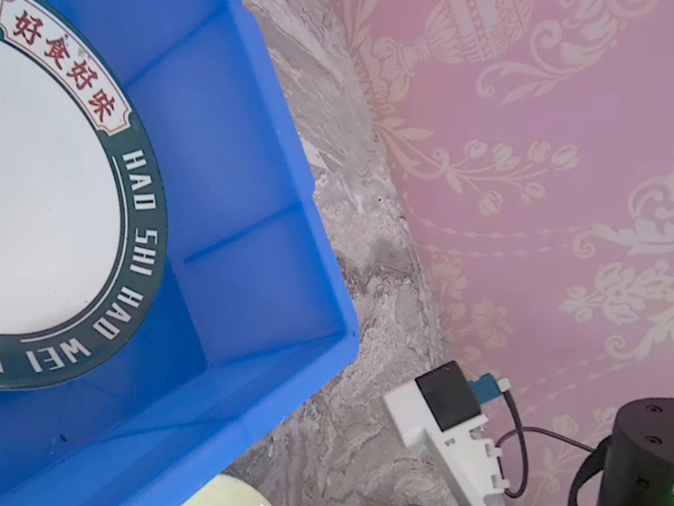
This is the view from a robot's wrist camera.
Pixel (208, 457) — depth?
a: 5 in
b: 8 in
b: 8 in

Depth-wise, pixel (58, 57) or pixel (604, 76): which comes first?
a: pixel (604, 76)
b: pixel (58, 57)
b: pixel (58, 57)

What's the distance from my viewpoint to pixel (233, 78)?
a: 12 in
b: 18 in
a: 12 in

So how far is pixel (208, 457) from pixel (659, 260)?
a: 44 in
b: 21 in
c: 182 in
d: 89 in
b: 21 in

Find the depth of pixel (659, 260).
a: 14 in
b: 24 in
b: 24 in

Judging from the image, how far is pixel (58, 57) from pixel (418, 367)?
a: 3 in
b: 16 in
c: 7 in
b: 16 in

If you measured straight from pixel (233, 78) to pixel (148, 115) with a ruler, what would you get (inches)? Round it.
2 in

